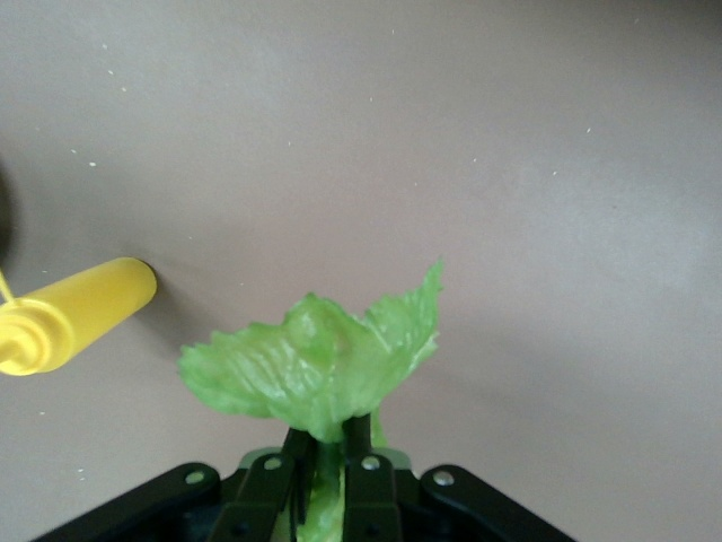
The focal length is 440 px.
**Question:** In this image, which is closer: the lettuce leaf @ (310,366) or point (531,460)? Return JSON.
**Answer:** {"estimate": "lettuce leaf @ (310,366)"}

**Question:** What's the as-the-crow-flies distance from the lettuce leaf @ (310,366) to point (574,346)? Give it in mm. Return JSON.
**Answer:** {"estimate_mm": 351}

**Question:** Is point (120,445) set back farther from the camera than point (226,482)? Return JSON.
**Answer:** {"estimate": true}

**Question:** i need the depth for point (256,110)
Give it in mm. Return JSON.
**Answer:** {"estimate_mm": 368}

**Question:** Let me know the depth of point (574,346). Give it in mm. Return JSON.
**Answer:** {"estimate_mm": 418}

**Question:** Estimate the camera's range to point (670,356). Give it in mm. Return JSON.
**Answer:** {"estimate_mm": 424}

